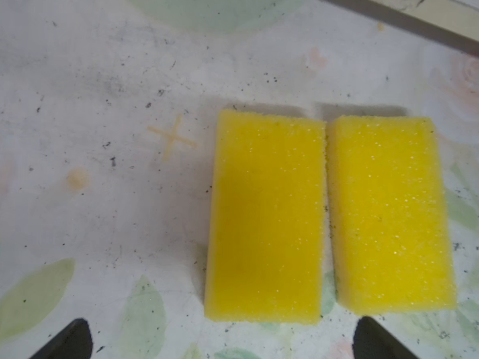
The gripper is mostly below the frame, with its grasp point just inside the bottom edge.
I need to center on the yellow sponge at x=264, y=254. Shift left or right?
From the hand's current position, the yellow sponge at x=264, y=254 is to the right.
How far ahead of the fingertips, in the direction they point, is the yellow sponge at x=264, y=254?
The axial distance from the jaws to the yellow sponge at x=264, y=254 is 0.061 m.
